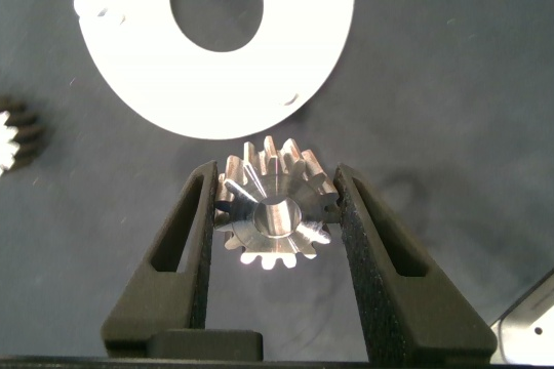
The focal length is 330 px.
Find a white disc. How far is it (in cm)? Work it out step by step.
Pixel: (216, 62)
Edge pixels: (99, 70), (332, 70)
Size in the image = 332 - 99 = 233 px
Actual size ~ 12.2 cm
Depth = focal length * actual size / size in the image = 330 * 12.2 / 233 = 17.3 cm
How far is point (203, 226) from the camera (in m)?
0.090
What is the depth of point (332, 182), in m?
0.115
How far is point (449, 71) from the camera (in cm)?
18.6
